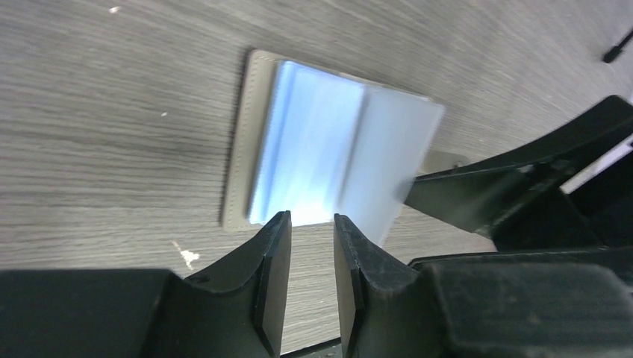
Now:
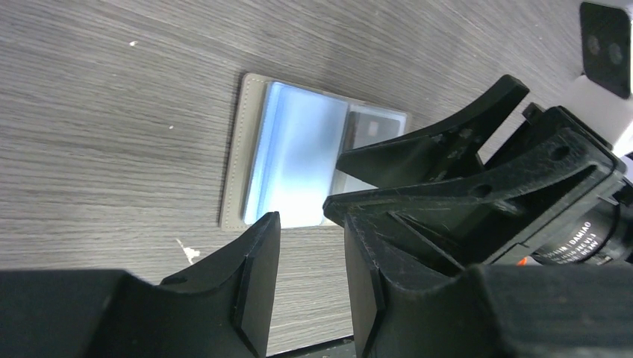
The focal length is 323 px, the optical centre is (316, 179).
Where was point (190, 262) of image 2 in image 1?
[189, 265]
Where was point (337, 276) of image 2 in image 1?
hidden
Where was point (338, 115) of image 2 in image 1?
[354, 99]
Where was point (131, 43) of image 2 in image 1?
[112, 9]
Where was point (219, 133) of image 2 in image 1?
[221, 121]
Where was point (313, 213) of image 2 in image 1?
[323, 209]
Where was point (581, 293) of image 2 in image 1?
on the gripper
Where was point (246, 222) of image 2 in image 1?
[251, 221]
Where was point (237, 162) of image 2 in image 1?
[241, 154]
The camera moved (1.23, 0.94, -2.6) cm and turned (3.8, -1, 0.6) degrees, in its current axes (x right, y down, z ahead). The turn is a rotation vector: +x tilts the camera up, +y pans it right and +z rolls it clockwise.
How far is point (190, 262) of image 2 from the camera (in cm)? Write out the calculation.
In image 1: (189, 265)
Lens distortion: small
Without the rotation = (189, 265) rotated by (-3.8, 1, -0.6) degrees = (194, 289)
Shift in y = 289 - 262 = 27 px
Pixels from centre = 289 - 179 = 110 px
Depth = (focal length · move down - pixels from centre · move ahead) / shift = (323 · 0.94 - 110 · (-2.6)) / 27 = (303.62 - (-286)) / 27 = 589.62 / 27 = 21.8 cm
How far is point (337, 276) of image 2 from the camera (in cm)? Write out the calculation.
In image 1: hidden, so can't triangulate
Depth ≈ 29.8 cm
